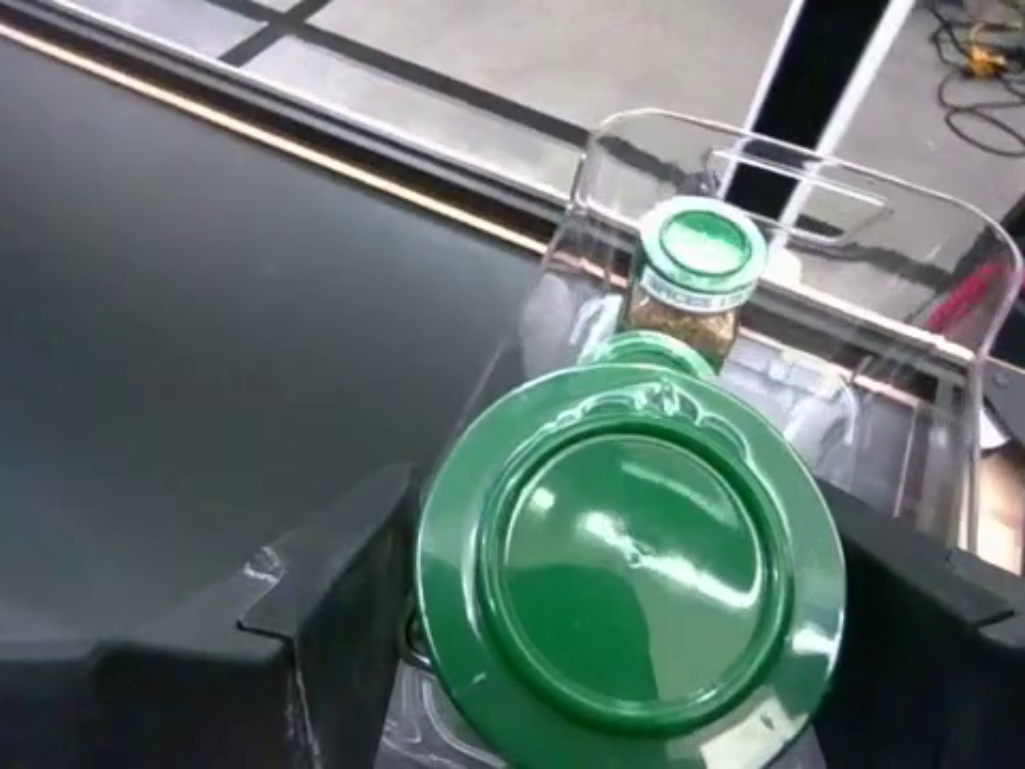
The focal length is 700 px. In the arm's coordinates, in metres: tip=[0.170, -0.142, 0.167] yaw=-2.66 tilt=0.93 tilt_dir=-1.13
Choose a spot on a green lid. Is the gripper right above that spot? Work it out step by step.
Green lid: at (633, 543)
Spot straight below the gripper: (603, 499)
Offset right in the image ≈ -0.002 m
Offset up in the image ≈ -0.018 m
Image right, in the arm's axes = (cos(yaw), sin(yaw)) = (cos(-2.66), sin(-2.66)) = (-0.886, -0.463)
Image up, in the arm's axes = (-sin(yaw), cos(yaw)) = (0.463, -0.886)
Move = offset right × image right + offset up × image up = -0.002 × (-0.886, -0.463) + (-0.018) × (0.463, -0.886) = (-0.007, 0.017) m
Target = tip + move = (0.170, -0.142) + (-0.007, 0.017) = (0.163, -0.125) m
Length of the move = √((-0.007)² + 0.017²) = 0.018 m
Lined up (within 0.02 m)? 0.018 < 0.02, so yes
